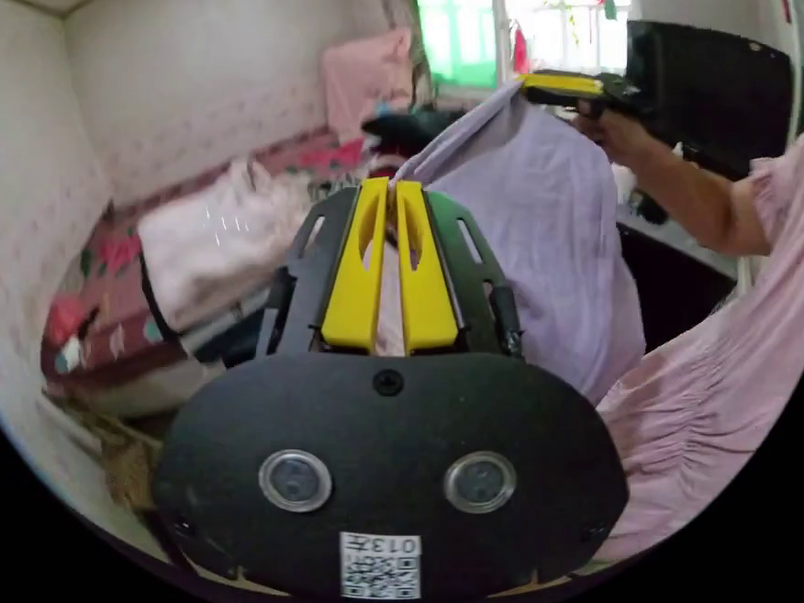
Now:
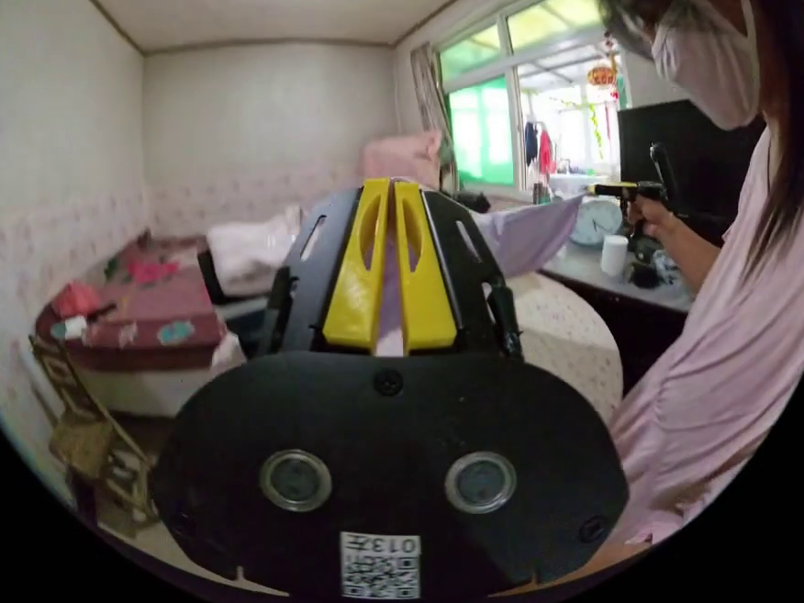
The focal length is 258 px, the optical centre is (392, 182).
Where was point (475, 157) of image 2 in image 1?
[447, 55]
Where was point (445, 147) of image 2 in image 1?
[416, 48]
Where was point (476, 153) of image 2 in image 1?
[448, 52]
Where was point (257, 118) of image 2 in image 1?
[196, 45]
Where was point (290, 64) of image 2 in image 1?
out of view
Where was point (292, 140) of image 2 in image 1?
[239, 61]
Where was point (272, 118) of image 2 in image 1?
[213, 41]
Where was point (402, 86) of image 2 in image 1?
out of view
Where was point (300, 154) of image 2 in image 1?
[251, 75]
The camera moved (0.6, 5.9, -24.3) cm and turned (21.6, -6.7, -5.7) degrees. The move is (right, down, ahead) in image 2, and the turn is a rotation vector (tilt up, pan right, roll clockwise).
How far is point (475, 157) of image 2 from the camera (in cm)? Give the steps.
Match in image 1: (447, 55)
Lens distortion: too large to triangulate
Depth ≈ 284.1 cm
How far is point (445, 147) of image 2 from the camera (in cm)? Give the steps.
Match in image 1: (416, 48)
Lens distortion: too large to triangulate
Depth ≈ 288.1 cm
